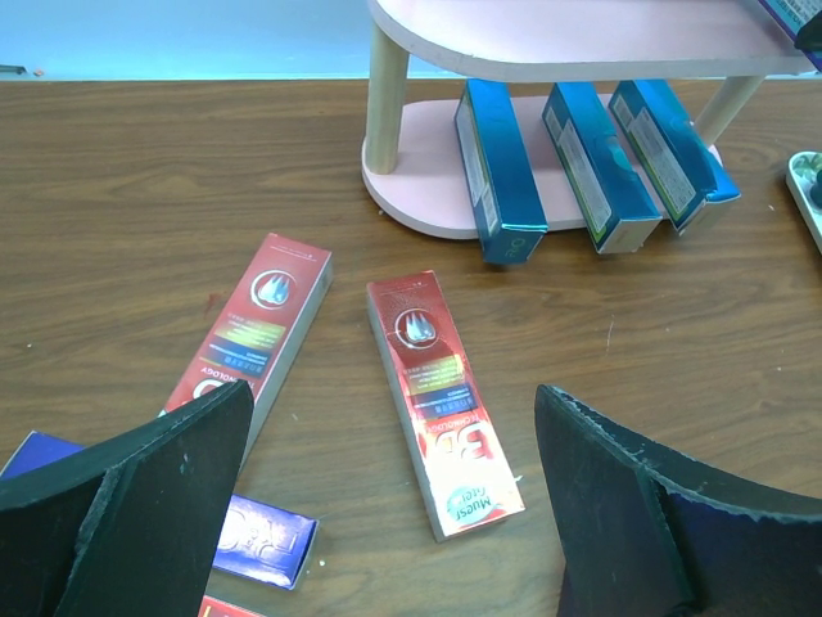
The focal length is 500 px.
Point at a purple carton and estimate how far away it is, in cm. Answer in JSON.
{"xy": [266, 540], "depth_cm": 29.0}
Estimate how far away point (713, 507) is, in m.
0.06
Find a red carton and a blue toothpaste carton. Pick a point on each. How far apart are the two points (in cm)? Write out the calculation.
Red carton: at (466, 481), depth ≈ 32.9 cm
Blue toothpaste carton: at (509, 215), depth ≈ 40.4 cm
Difference across the image ≈ 19.4 cm
Depth difference = 40.4 − 32.9 = 7.5 cm
Total distance = √(difference across the image² + depth difference²) = √(19.4² + 7.5²) = 20.8 cm
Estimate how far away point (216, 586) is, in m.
0.32
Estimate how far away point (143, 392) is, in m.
0.37
